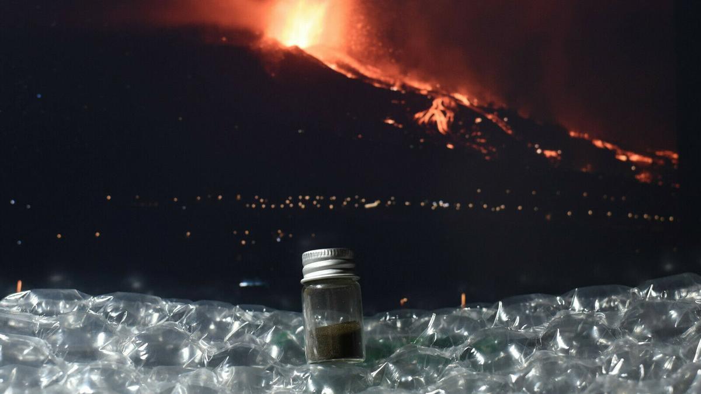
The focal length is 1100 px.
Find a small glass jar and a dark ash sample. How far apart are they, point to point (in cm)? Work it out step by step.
Small glass jar: at (332, 307), depth ≈ 50.4 cm
Dark ash sample: at (339, 341), depth ≈ 49.2 cm
Offset in the image plane ≈ 1.5 cm
Depth offset = 50.4 - 49.2 = 1.2 cm
Total distance = √(offset in the image plane² + depth offset²) = √(1.5² + 1.2²) = 1.9 cm
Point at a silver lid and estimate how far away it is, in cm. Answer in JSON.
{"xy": [328, 264], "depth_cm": 49.9}
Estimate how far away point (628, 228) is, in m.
0.563
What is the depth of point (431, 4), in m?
0.569
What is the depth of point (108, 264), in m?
0.540
